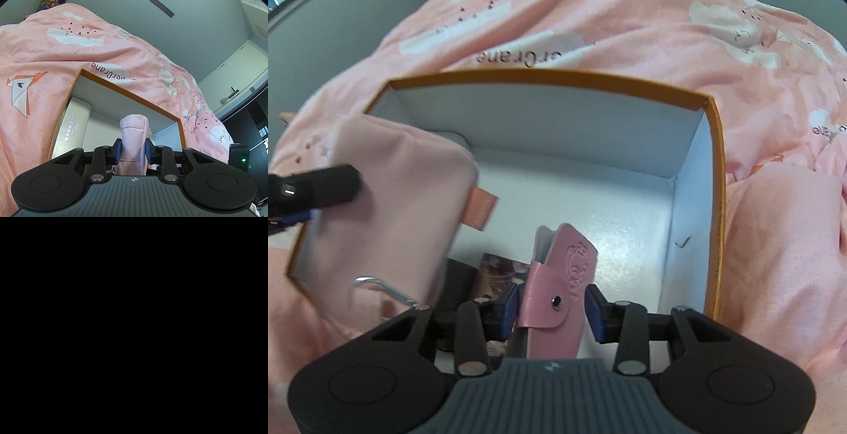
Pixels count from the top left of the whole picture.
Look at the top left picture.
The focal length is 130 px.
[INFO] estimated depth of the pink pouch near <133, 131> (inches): 6
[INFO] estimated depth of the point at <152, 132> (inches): 16
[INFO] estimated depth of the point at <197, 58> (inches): 81
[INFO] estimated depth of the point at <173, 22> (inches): 61
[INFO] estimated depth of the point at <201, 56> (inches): 79
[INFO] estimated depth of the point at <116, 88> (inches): 10
